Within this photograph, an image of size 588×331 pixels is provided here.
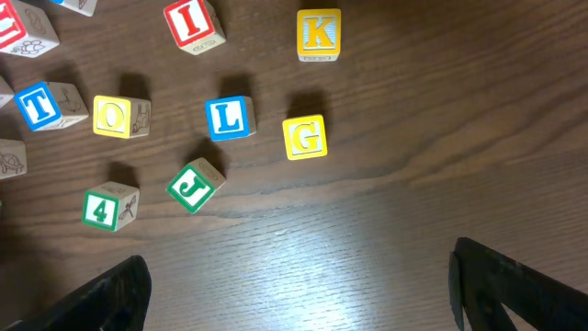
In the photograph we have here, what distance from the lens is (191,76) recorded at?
0.25 metres

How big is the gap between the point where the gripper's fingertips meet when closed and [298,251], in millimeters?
179

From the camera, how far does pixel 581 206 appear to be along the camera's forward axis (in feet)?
0.80

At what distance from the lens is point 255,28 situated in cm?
23.6

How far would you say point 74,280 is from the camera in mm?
290

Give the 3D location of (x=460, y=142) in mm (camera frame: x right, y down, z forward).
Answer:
(138, -17, 242)

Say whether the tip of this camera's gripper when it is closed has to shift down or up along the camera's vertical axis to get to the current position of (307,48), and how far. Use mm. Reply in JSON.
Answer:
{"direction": "up", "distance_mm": 116}

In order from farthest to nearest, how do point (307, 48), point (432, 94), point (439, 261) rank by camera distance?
point (439, 261), point (432, 94), point (307, 48)

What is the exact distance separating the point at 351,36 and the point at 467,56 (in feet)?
0.30

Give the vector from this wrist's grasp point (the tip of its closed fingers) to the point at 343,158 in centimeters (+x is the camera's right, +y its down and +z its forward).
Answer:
(4.4, -3.9, 15.6)

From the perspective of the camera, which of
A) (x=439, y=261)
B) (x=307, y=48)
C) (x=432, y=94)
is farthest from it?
(x=439, y=261)

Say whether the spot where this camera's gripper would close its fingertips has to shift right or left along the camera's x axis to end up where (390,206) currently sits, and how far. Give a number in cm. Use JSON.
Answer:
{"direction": "right", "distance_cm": 8.6}

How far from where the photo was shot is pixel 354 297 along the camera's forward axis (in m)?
0.27

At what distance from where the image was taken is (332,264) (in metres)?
0.27

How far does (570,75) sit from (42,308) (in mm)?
517

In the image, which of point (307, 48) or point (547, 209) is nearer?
point (307, 48)

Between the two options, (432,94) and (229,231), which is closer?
(432,94)

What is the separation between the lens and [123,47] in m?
0.25

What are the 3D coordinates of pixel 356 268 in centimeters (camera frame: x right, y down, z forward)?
(5.9, 9.4, 26.7)

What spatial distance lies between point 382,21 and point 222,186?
187 mm

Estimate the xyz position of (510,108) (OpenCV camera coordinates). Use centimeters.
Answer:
(17.4, -4.4, 23.4)

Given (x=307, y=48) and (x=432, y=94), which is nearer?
(x=307, y=48)

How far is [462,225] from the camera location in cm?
25.4

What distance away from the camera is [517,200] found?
0.25m

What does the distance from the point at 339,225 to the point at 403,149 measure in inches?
3.33

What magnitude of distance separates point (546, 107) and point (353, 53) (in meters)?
0.16

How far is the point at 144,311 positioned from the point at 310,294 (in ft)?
0.68
